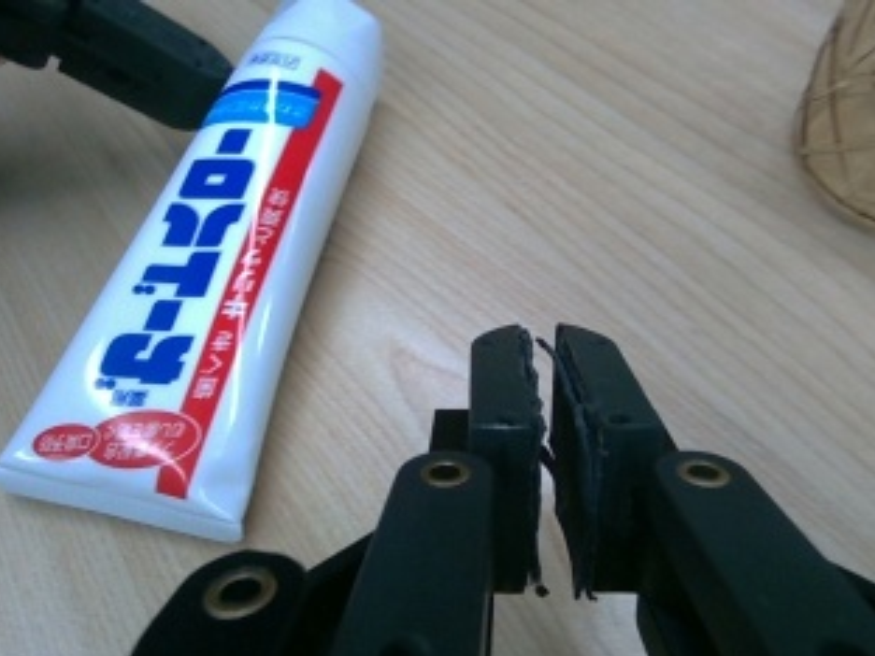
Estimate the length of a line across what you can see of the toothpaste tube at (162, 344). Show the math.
Actual size: about 13.1 cm
Edges: (111, 514), (256, 39)
Apparent size = sqrt((256 - 111)^2 + (514 - 39)^2) = 497 px
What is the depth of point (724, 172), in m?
0.183
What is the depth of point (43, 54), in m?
0.153
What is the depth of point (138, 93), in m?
0.169
